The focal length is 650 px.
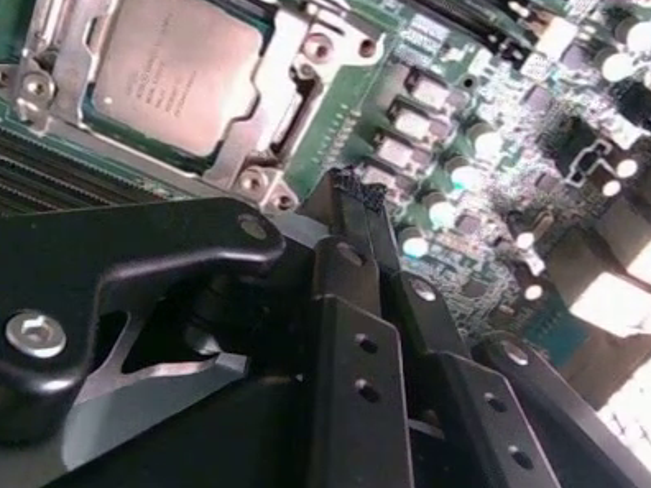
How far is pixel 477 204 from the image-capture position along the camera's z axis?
216 millimetres

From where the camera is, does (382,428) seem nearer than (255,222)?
Yes

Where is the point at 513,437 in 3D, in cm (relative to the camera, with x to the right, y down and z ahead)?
(2.5, 2.6, 8.7)

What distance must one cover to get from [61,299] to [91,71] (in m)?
0.126

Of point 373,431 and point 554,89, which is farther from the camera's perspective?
point 554,89

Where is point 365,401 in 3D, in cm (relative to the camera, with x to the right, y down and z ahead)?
(0.5, 1.9, 8.0)

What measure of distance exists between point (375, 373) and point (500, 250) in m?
0.148

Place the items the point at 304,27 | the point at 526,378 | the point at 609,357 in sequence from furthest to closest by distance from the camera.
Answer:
the point at 609,357, the point at 304,27, the point at 526,378

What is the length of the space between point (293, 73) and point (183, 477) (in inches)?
5.62

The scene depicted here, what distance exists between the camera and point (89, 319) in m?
0.077

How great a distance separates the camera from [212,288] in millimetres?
106

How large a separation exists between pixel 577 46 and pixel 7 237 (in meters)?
0.166

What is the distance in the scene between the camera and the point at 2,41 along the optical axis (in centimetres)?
18.6

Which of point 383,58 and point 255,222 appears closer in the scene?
point 255,222

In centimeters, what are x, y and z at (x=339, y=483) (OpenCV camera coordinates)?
(0.1, 2.5, 6.6)

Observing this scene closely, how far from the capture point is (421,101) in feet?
0.629

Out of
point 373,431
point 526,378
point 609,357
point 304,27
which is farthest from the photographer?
point 609,357

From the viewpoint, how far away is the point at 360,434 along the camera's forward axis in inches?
2.93

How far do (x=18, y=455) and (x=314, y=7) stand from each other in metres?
0.146

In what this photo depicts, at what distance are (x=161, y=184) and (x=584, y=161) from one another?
0.429 ft

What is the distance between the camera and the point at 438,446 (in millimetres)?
89

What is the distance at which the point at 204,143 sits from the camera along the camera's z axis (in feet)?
0.637

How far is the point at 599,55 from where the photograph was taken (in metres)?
0.190
